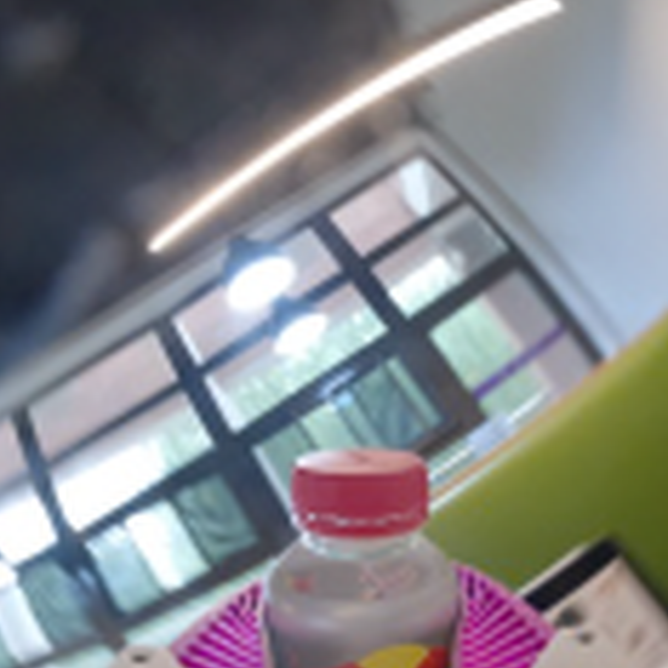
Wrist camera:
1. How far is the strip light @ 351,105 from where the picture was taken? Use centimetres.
96.1 cm from the camera.
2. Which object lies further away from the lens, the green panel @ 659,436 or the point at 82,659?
The more distant is the point at 82,659.
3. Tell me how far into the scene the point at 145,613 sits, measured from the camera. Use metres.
Estimated at 2.513 m.
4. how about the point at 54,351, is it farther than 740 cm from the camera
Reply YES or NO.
NO
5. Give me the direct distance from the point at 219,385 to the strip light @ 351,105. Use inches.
92.1 in or so.
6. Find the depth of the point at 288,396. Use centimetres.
It's about 296.3 cm away.
